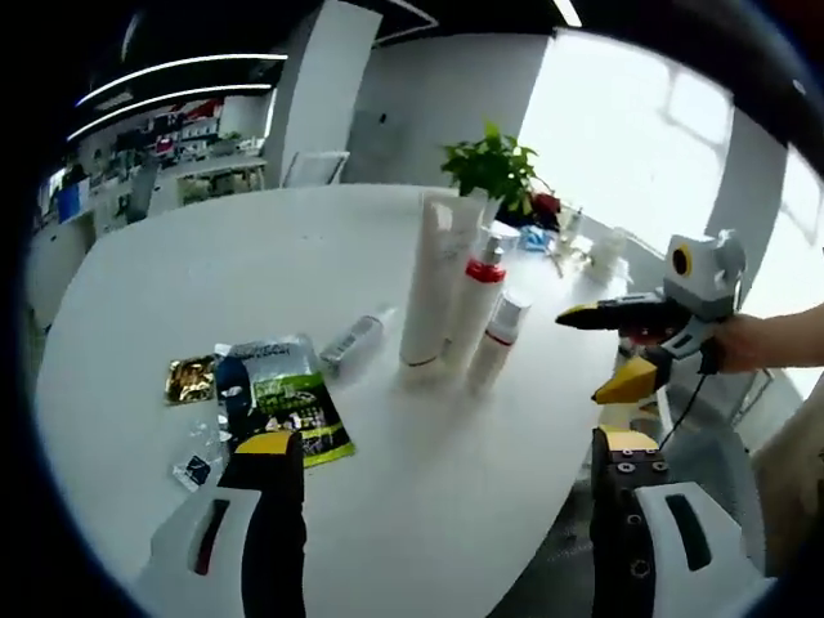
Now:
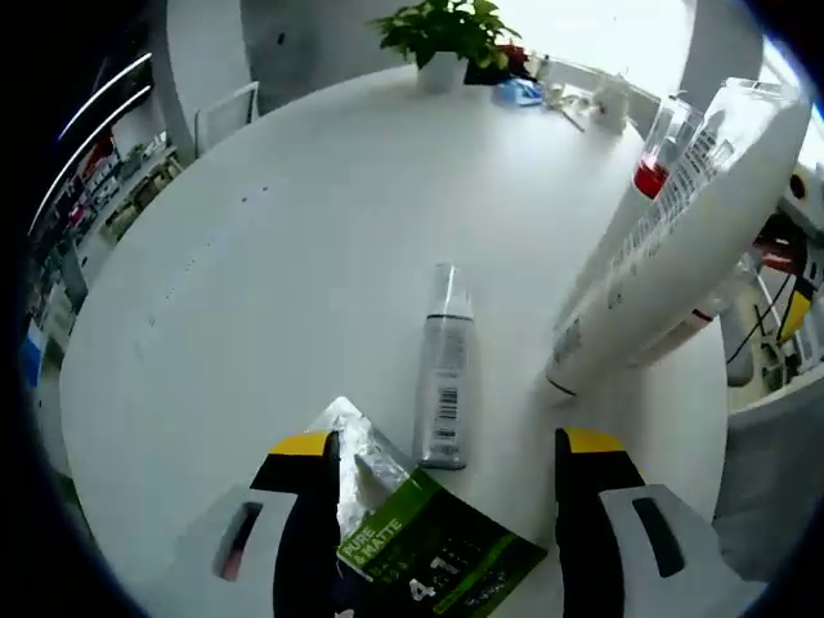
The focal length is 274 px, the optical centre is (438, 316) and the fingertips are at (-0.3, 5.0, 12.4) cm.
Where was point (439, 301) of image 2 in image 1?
[374, 313]
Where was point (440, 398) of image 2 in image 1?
[347, 338]
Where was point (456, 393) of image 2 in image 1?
[355, 339]
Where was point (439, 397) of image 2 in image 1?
[346, 337]
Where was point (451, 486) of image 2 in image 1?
[327, 385]
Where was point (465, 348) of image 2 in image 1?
[370, 329]
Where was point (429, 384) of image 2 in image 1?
[345, 333]
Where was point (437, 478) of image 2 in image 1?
[324, 377]
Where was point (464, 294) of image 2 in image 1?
[388, 316]
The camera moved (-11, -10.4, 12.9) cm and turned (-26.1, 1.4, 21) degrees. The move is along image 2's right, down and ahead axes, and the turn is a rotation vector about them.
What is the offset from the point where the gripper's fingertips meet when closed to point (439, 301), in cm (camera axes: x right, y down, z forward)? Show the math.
Match in image 1: (374, 313)
Lens distortion: small
Corrected for the turn = (374, 313) rotated by (26.1, -1.4, -21) degrees = (340, 210)
Shift in x = 340 - 439 = -99 px
Pixels from centre = 340 - 438 = -98 px
Depth = (focal length * move right - pixels from centre * move ahead) / shift = (274 * (-11) - (-98) * 12.9) / (-99) = (-3014 - (-1264.2)) / (-99) = -1749.8 / (-99) = 17.7 cm
Right of the camera = (x - centre x) * depth / focal length = (439 - 438) * 17.7 / 274 = 0.1 cm
Down from the camera = (y - centre y) * depth / focal length = (301 - 316) * 17.7 / 274 = -1.0 cm
From the fingertips = (right, down, depth) - fingertips = (0.1, -1.0, 17.7) - (-0.3, 5.0, 12.4) = (0.4, -6.0, 5.3) cm
Is that point where the fingertips would close? no
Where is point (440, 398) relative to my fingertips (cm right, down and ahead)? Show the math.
Match in image 1: (347, 338)
Lens distortion: small
Corrected for the turn = (347, 338) rotated by (26.1, -1.4, -21) degrees = (327, 246)
Shift in y = 246 - 398 = -152 px
Pixels from centre = 246 - 316 = -70 px
Depth = (focal length * move down - pixels from centre * move ahead) / shift = (274 * (-10.4) - (-70) * 12.9) / (-152) = (-2849.6 - (-903)) / (-152) = -1946.6 / (-152) = 12.8 cm
Right of the camera ≈ 0.1 cm
Down from the camera ≈ 4.0 cm
From the fingertips = (right, down, depth) - fingertips = (0.1, 4.0, 12.8) - (-0.3, 5.0, 12.4) = (0.4, -1.0, 0.4) cm
Is that point where the fingertips would close? maybe
